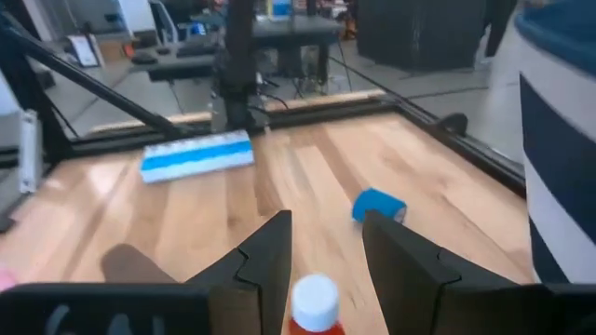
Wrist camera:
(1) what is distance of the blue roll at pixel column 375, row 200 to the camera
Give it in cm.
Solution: 37cm
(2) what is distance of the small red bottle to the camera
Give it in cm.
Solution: 19cm
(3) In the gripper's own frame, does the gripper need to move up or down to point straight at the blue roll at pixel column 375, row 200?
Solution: down
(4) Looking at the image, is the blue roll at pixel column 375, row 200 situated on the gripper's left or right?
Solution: right
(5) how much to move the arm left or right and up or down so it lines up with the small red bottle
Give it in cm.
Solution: left by 0cm; down by 8cm
